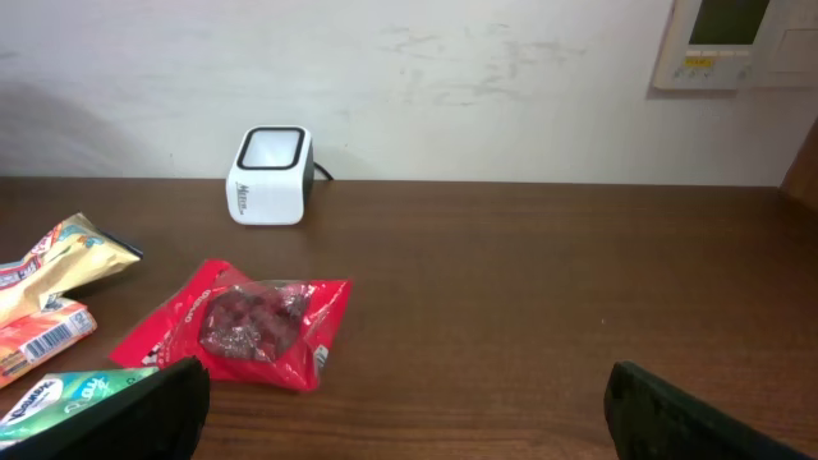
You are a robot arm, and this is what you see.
Measured from the fingertips, the barcode at (46, 343) is 344 millimetres away.
Compared with the fingertips, the packet at (64, 394) sits off to the side by 213 millimetres to the left.
The off-center distance of the red snack bag at (257, 326) from the gripper centerline is 104 millimetres to the left.
The fingertips would come level with the packet at (64, 394) after a forward move of 116 millimetres.
